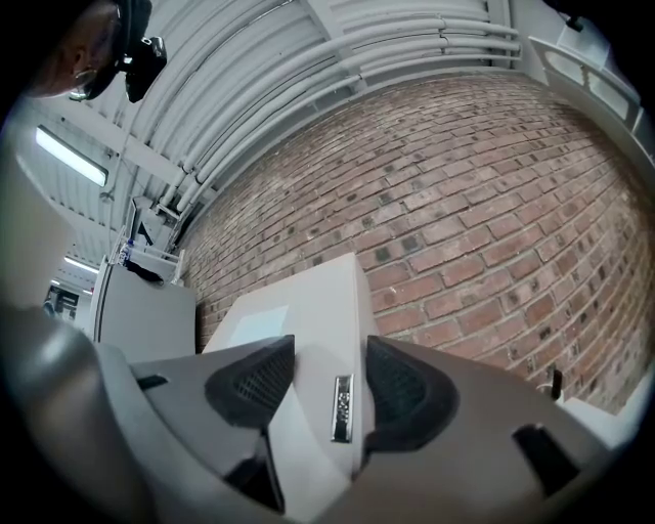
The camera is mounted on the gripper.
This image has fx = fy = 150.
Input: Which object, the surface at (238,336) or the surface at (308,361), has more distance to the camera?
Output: the surface at (238,336)
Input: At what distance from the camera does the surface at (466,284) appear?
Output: 11.9 inches
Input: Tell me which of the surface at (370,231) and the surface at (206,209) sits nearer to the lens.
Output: the surface at (370,231)
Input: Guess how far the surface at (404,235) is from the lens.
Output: 16.1 inches
